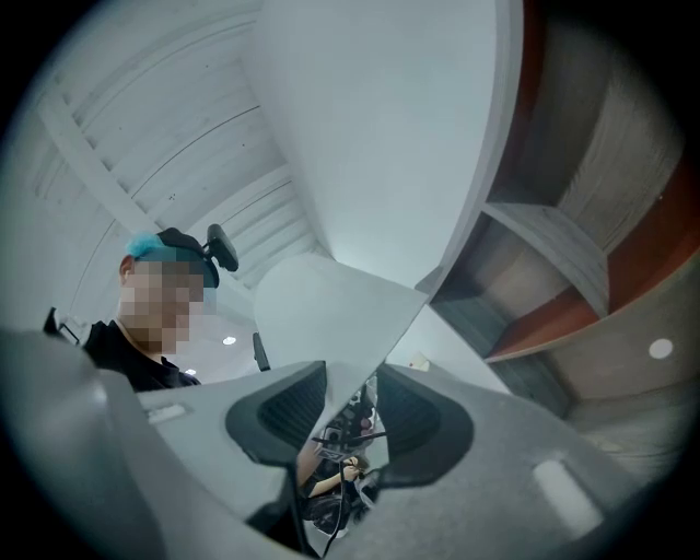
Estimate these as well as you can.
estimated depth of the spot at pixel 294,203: 162 centimetres
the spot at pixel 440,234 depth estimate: 44 centimetres
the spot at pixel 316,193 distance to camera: 109 centimetres
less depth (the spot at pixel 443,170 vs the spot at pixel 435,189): The spot at pixel 443,170
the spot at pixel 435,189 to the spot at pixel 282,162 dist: 135 centimetres
